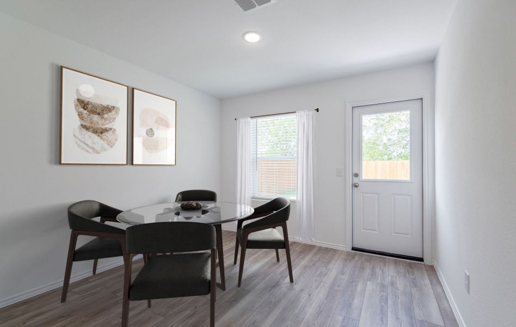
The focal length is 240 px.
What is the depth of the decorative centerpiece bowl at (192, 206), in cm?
253.1
